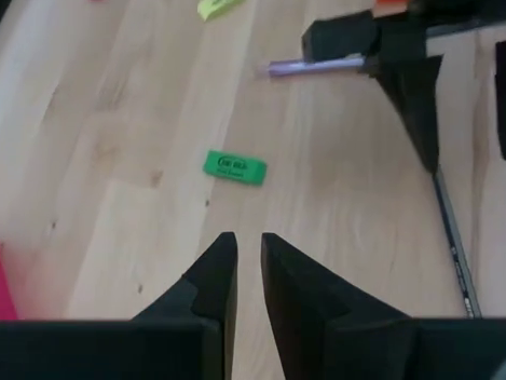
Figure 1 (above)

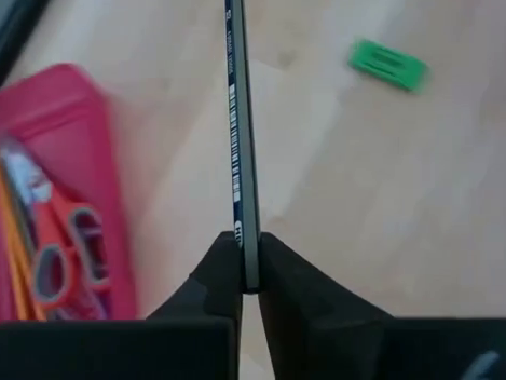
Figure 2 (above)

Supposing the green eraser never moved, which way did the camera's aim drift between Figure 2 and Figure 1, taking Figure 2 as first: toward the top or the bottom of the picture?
The top.
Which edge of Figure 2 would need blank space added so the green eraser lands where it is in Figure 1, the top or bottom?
Top.
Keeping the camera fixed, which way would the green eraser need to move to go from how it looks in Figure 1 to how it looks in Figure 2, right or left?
Right.
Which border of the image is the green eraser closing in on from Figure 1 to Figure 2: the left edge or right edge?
Right edge.
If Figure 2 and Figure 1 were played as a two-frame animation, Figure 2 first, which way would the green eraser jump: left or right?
Left.
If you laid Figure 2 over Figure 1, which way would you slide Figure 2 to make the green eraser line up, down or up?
Down.
